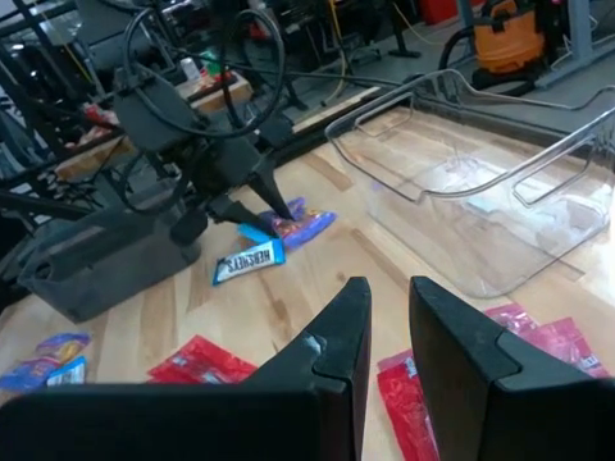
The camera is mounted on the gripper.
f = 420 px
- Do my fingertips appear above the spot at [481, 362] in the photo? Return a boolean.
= true
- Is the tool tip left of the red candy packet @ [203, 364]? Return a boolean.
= false
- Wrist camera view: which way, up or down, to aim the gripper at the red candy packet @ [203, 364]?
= down
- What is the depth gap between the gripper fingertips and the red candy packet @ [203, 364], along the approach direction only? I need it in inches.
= 6.8
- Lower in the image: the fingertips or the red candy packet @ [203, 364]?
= the red candy packet @ [203, 364]
